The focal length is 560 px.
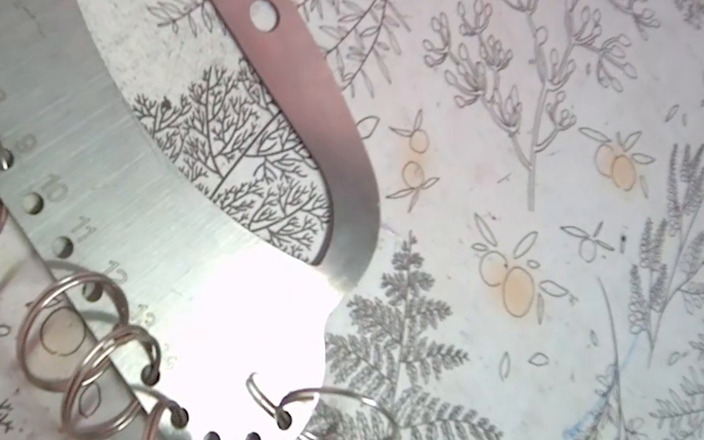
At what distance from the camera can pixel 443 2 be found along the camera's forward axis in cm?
17.1

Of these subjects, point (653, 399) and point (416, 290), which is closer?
point (416, 290)

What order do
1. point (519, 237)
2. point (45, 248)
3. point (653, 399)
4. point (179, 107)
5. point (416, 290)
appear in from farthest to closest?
1. point (653, 399)
2. point (519, 237)
3. point (416, 290)
4. point (179, 107)
5. point (45, 248)

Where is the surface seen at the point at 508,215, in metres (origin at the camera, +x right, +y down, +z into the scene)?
(0.040, -0.001, 0.175)

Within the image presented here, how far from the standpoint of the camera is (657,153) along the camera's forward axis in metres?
0.216

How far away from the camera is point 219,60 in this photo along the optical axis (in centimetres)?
12.8

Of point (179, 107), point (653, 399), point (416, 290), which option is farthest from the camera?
point (653, 399)

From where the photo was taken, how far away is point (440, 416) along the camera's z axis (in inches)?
5.99

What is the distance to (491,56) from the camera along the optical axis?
0.588 ft

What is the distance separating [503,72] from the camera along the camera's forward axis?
18.1 centimetres

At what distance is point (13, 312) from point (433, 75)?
0.401ft

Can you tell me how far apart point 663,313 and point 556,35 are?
8.6 centimetres

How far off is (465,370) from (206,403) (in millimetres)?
72

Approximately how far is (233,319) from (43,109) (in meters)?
0.059

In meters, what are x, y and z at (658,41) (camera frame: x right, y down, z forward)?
(0.096, -0.056, 0.225)

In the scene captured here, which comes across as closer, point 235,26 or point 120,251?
point 120,251

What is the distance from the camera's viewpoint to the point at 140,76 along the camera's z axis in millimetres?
116

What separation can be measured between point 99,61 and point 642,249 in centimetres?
17.2

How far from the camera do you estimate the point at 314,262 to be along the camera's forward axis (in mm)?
136

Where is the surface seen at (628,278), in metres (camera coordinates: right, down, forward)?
(0.078, 0.016, 0.200)

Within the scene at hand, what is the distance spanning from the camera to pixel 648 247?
20.7 centimetres

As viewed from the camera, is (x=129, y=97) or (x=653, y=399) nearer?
(x=129, y=97)

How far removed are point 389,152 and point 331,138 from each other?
18 millimetres
